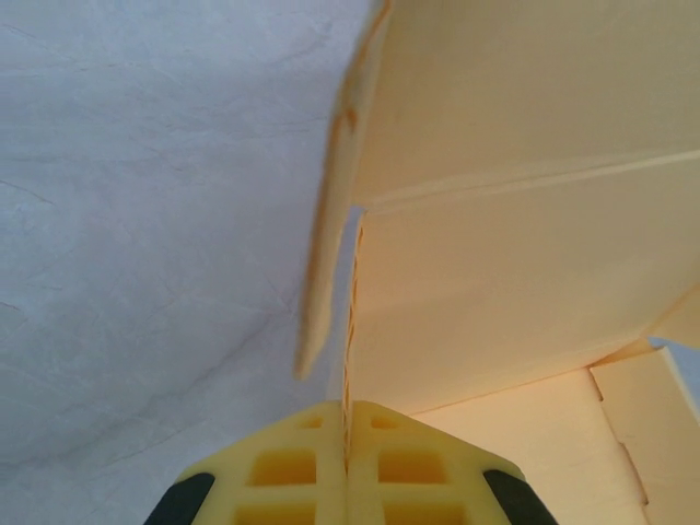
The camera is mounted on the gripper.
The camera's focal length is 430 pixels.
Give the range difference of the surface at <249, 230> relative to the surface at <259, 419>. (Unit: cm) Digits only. 3.5
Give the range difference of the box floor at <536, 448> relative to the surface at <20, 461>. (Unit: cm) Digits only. 2.6
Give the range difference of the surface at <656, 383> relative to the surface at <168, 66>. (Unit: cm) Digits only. -7.4
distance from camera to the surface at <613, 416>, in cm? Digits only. 20.0
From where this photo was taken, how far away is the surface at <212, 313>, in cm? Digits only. 20.1
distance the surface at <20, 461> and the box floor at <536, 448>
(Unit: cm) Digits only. 21.6
